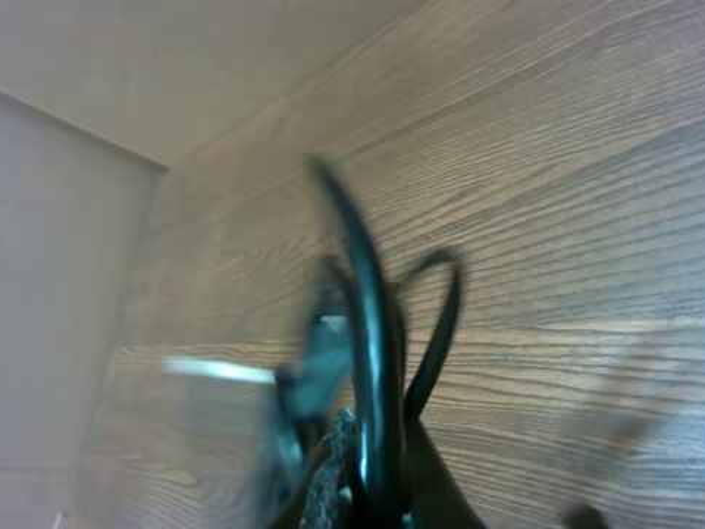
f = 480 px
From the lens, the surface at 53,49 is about 71.8 cm away.
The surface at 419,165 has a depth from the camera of 45.0 cm.
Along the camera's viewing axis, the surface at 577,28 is 35.6 cm out.
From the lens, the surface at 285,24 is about 59.1 cm away.
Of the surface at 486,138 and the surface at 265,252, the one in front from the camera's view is the surface at 486,138.
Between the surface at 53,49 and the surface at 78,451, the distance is 70.8 cm.
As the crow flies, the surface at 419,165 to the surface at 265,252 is 25.9 cm.
